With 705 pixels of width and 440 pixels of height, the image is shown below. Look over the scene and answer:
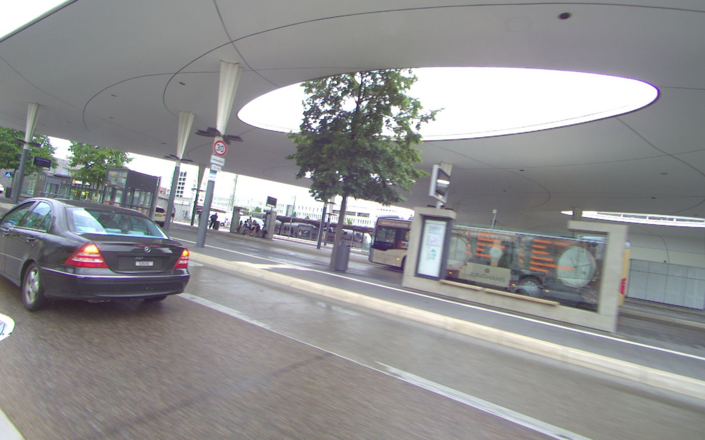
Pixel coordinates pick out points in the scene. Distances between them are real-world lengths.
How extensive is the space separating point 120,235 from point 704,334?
1783 centimetres

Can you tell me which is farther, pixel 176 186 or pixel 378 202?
pixel 176 186

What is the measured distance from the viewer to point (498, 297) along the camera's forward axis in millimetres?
9922

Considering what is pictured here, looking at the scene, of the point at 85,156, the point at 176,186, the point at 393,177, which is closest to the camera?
the point at 393,177

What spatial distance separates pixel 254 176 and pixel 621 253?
38745 millimetres

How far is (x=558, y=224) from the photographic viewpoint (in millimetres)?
39873

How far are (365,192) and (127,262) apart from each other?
12693 mm

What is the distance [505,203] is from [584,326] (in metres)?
25.9

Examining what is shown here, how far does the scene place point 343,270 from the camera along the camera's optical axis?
12865 mm

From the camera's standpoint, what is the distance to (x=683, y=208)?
956 inches

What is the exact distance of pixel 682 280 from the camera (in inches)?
1042

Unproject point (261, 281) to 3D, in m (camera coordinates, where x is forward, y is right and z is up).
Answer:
(9.27, -2.38, -1.27)

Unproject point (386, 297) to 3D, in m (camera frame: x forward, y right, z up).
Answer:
(8.63, 0.77, -1.54)

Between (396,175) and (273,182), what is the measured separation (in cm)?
3219

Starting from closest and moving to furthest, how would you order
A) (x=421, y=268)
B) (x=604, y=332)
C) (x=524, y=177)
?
1. (x=604, y=332)
2. (x=421, y=268)
3. (x=524, y=177)

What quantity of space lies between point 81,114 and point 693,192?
131ft

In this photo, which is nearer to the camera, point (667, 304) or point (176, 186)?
point (176, 186)

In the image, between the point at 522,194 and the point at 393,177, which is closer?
the point at 393,177

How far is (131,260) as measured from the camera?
14.3 ft

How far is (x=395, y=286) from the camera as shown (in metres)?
11.5

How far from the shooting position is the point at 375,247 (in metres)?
20.7

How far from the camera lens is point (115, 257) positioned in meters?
4.20

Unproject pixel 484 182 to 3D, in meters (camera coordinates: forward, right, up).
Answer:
(26.38, 9.52, 3.35)
